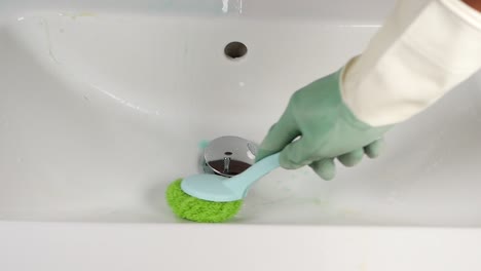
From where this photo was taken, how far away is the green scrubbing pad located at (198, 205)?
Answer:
About 94.4 centimeters
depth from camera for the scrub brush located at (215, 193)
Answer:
About 95.5 centimeters
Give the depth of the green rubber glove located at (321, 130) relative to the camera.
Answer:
About 78.3 centimeters
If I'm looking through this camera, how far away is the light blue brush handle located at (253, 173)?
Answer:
About 94.1 centimeters
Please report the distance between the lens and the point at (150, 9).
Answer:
About 107.9 centimeters
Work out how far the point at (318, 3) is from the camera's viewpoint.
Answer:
About 108.5 centimeters
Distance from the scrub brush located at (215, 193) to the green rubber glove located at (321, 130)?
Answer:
About 21.4 centimeters
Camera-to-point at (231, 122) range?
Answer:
About 113.1 centimeters
